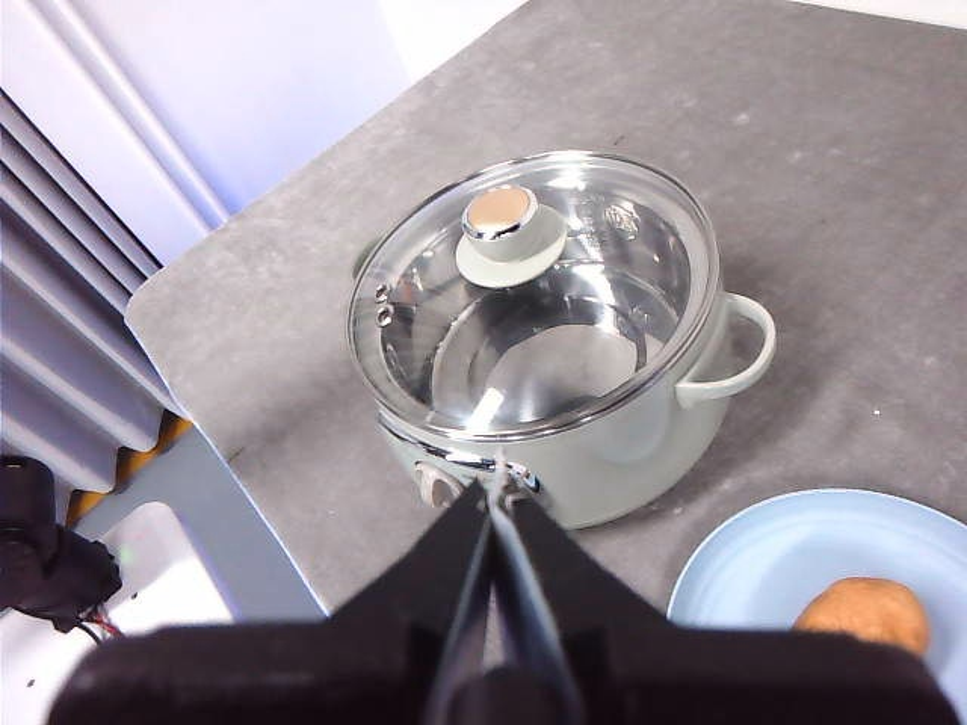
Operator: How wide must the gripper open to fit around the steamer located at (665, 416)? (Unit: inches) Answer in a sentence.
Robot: The true width of the steamer located at (665, 416) is 9.0 inches.
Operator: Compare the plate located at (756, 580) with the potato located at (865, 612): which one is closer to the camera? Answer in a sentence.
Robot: Between the plate located at (756, 580) and the potato located at (865, 612), the one more in the foreground is the potato.
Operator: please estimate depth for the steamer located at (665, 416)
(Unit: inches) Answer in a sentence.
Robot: The range from the camera to the steamer located at (665, 416) is 15.0 inches.
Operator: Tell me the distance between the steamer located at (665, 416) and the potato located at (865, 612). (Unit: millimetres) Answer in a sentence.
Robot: The steamer located at (665, 416) and the potato located at (865, 612) are 134 millimetres apart.
